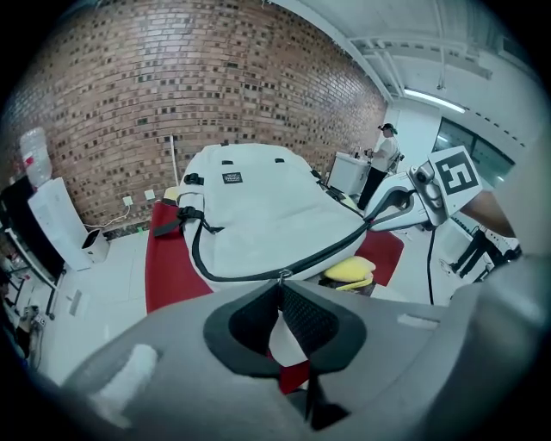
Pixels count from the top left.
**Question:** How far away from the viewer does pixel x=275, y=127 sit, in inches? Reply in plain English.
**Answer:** About 50.6 inches.

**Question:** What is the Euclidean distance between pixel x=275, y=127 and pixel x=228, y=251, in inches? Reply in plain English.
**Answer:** I get 59.9 inches.

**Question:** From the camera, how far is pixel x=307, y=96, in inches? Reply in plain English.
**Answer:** Around 47.8 inches.

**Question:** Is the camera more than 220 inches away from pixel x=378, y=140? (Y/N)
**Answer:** N.

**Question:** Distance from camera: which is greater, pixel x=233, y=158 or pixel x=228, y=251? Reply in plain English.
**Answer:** That would be pixel x=233, y=158.

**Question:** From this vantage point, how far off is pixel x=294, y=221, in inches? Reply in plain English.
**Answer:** 9.4 inches, roughly.

